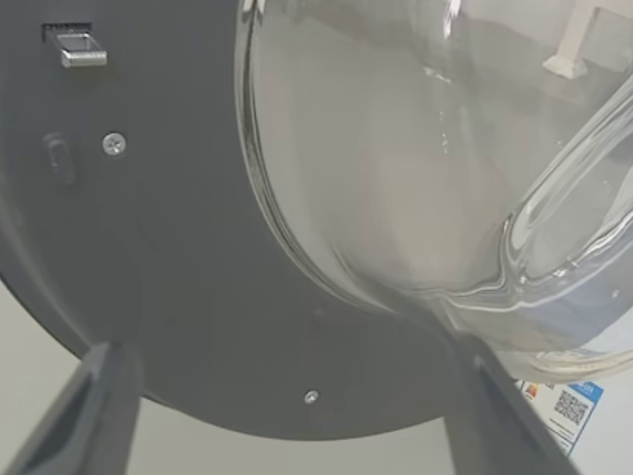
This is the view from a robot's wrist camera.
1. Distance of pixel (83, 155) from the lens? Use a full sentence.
From the viewpoint of this photo, pixel (83, 155) is 23.1 centimeters away.
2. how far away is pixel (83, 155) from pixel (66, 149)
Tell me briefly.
The distance separating pixel (66, 149) and pixel (83, 155) is roughly 0.6 centimeters.
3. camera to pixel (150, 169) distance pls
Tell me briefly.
The depth at pixel (150, 169) is 24.3 centimeters.
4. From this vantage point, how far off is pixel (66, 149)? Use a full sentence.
In this image, the depth of pixel (66, 149) is roughly 22.8 centimeters.
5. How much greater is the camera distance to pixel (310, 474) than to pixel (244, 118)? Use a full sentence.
Behind pixel (244, 118), at a greater camera distance, sits pixel (310, 474), by 40.1 centimeters.
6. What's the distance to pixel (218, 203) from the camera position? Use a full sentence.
From where the picture was taken, pixel (218, 203) is about 25.8 centimeters away.
